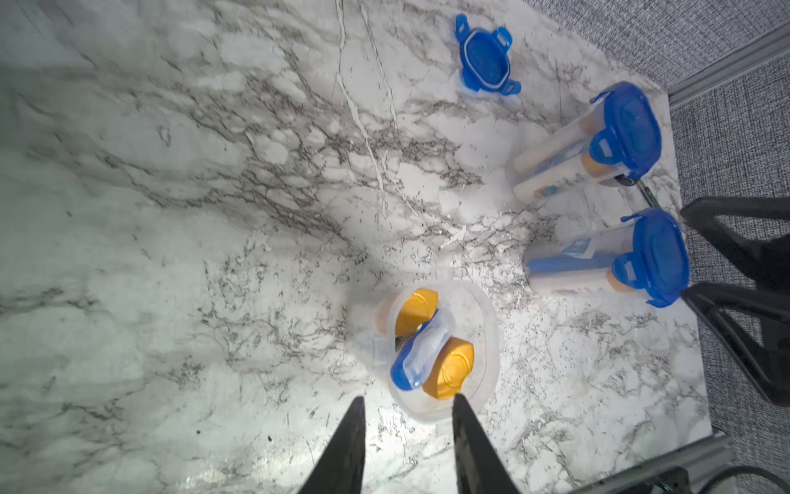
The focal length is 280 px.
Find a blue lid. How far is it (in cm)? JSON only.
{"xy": [654, 268], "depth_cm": 25.3}
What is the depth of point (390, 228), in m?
0.305
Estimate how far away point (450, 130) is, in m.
0.357
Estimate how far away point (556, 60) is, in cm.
47.8
